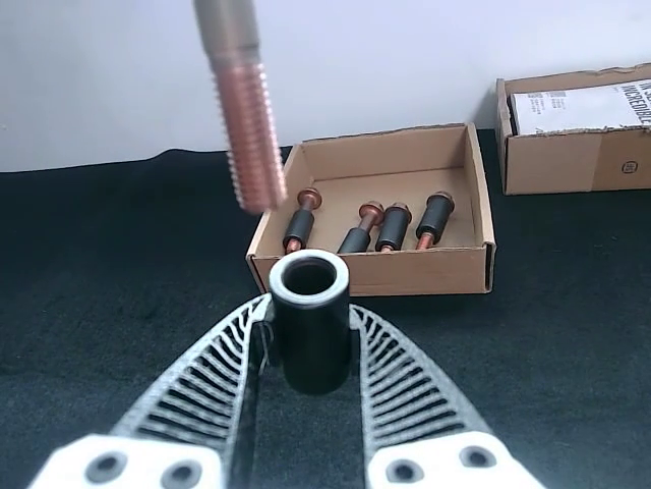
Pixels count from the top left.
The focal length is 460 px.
Please tell me whether the black sleeve @ x=310, y=346 or the spot at pixel x=170, y=469 is farther from the camera. It's the black sleeve @ x=310, y=346.
Please tell me whether the spot at pixel x=132, y=285 or the spot at pixel x=326, y=408 is farther from the camera. It's the spot at pixel x=132, y=285.
Please tell me whether the spot at pixel x=46, y=184 or the spot at pixel x=489, y=388 is farther from the camera. It's the spot at pixel x=46, y=184.
Please tell me whether the spot at pixel x=475, y=445 or the spot at pixel x=188, y=327 is farther from the camera. It's the spot at pixel x=188, y=327.
Find the distance between the spot at pixel x=475, y=445 and the black sleeve @ x=310, y=346. (in centimeters) It comes to 5 cm.
